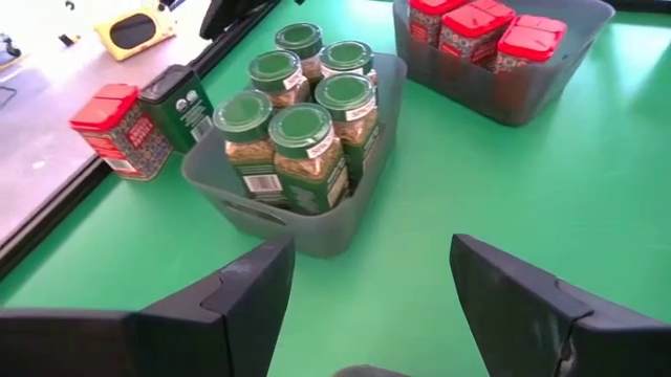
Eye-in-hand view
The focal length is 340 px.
Q1. how far is the grey tray near (x=322, y=231) in front of gripper along the direction its pointing
(Unit: cm) Reply in plain English.
A1. It's 12.5 cm.

Q2. how much do we shift the wrist sideways to center the fingers on the grey tray near (x=322, y=231)
(Unit: cm) Reply in plain English.
A2. Best guess: 2.2 cm left.

